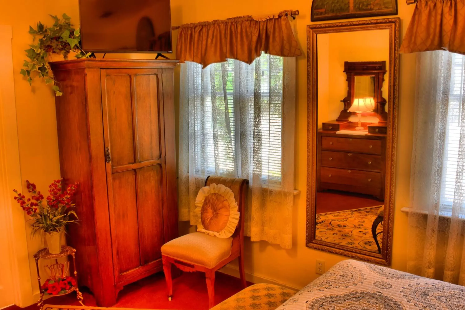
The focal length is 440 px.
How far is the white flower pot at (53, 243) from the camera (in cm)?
310.7
